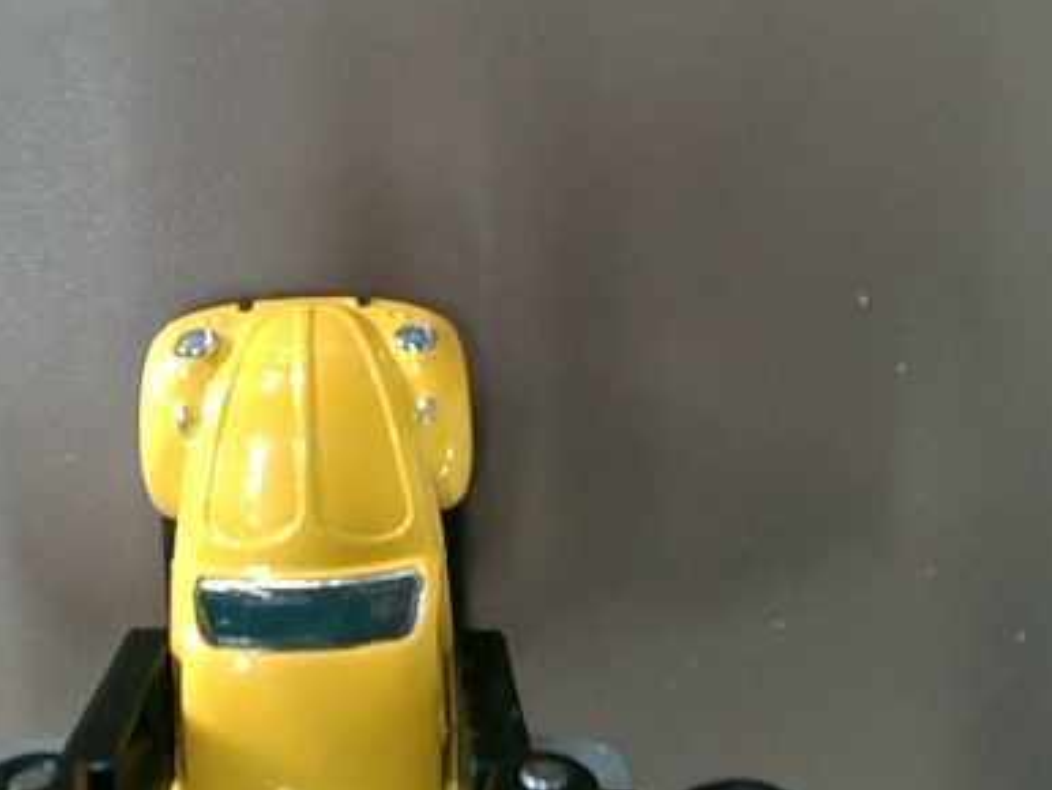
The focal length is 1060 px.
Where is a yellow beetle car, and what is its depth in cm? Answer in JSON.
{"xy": [306, 423], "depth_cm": 14.1}
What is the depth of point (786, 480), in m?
0.173
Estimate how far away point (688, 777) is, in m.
0.178
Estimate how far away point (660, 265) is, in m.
0.167
